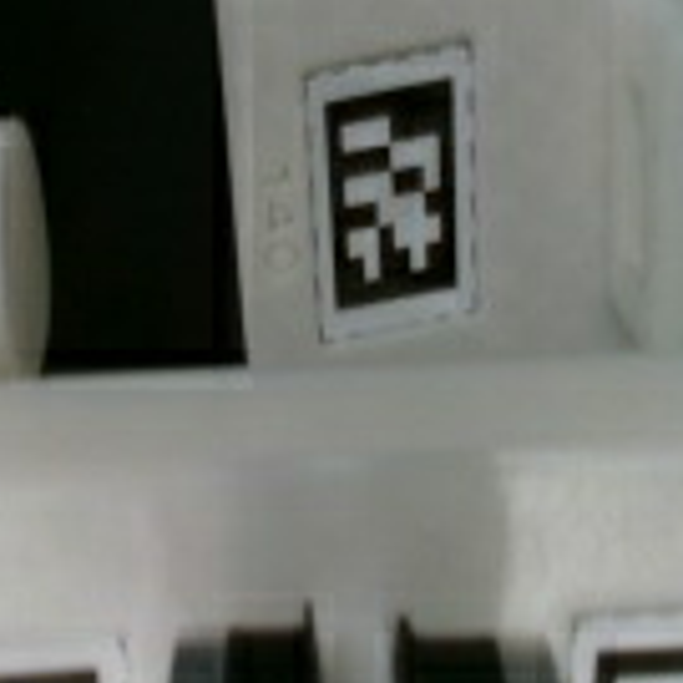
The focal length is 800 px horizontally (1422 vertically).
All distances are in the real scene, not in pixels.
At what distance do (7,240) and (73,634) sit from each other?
0.124 feet

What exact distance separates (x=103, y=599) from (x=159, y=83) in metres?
0.07

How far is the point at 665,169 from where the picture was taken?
113 millimetres

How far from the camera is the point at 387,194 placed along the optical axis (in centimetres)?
12.7

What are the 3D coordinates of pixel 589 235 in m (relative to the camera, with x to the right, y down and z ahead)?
(0.040, -0.010, 0.131)

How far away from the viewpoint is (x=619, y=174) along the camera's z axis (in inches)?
4.89

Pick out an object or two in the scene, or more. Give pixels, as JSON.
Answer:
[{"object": "white tagged block", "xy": [7, 564]}]

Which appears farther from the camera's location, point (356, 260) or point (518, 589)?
point (356, 260)

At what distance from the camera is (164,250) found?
138mm

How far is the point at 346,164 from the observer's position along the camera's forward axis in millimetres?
126

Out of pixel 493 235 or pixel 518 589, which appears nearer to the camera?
pixel 518 589

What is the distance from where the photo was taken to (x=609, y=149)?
127mm

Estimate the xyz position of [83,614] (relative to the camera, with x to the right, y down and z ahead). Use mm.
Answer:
(-24, 14, 75)

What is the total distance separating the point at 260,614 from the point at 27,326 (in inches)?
1.86

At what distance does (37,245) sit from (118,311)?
3.1 centimetres

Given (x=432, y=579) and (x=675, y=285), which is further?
(x=675, y=285)

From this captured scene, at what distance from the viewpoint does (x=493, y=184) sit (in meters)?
0.13

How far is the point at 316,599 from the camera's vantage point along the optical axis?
7.6 cm
